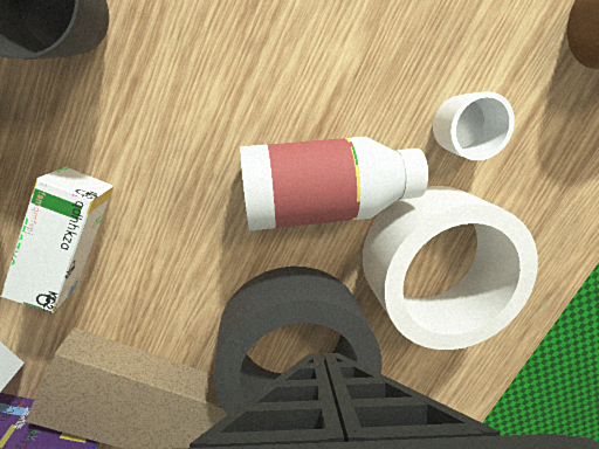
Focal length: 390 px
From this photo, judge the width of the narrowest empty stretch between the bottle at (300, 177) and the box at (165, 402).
12.4 centimeters
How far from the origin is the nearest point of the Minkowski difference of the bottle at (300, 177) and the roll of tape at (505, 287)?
0.5 centimeters
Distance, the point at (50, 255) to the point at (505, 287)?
27.7 centimeters
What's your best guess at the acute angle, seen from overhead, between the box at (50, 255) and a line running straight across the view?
64°
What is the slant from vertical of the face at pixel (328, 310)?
89°
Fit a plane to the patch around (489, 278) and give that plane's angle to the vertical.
0°
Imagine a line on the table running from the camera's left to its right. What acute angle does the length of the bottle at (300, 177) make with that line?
4°
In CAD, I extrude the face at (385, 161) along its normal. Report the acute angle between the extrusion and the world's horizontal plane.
45°
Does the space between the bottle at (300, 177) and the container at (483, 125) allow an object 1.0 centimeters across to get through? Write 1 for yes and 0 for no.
1
